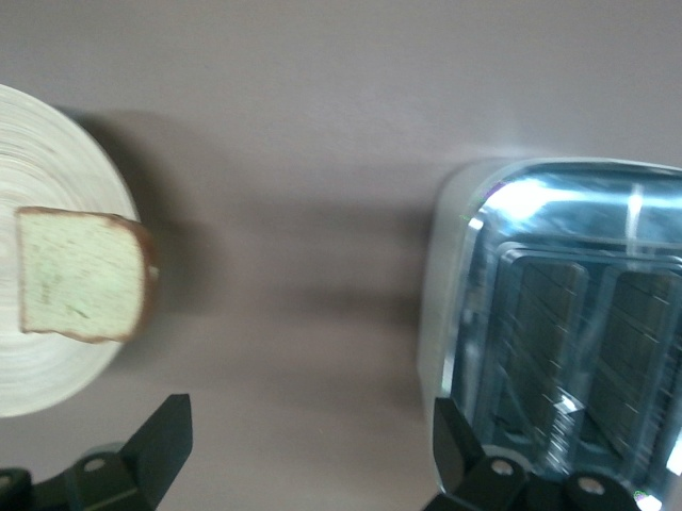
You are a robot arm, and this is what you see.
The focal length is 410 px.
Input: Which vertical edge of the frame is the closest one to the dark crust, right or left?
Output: left
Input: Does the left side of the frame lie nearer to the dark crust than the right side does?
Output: yes
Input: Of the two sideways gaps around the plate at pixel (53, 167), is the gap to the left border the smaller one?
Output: yes
